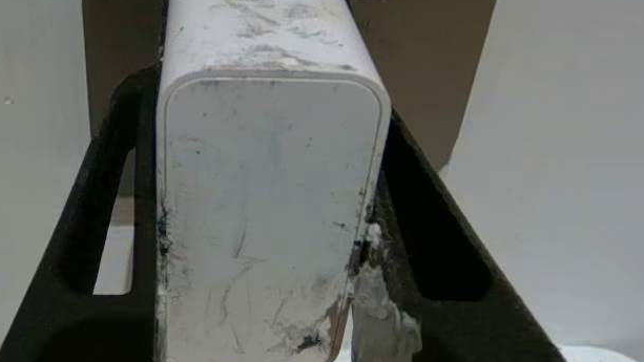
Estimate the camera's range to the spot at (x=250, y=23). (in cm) 7.4 cm.
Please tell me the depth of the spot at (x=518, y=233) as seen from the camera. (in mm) It's 208 mm away.
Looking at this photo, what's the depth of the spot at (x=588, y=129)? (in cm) The depth is 19.0 cm.
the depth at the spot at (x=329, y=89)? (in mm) About 69 mm from the camera.
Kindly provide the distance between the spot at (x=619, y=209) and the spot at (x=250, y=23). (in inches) Straight line: 6.4 in.
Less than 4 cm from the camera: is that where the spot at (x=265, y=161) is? no
